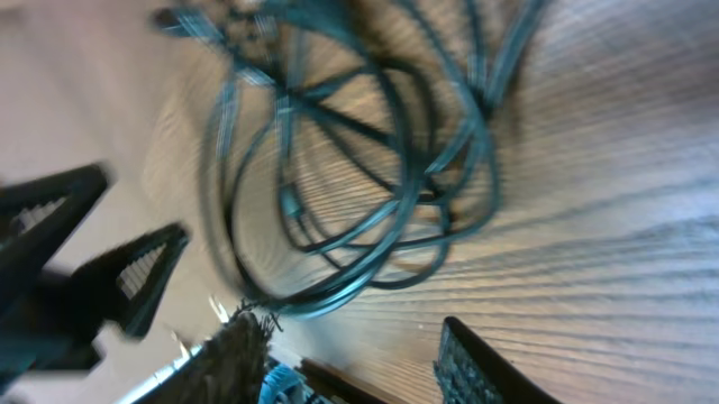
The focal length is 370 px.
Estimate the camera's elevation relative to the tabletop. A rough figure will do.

11cm

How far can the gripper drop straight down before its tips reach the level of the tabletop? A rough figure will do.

8cm

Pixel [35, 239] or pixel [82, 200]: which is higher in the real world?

Pixel [35, 239]

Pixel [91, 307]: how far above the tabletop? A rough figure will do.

14cm

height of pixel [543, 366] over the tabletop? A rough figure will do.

0cm

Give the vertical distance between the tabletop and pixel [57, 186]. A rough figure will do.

11cm

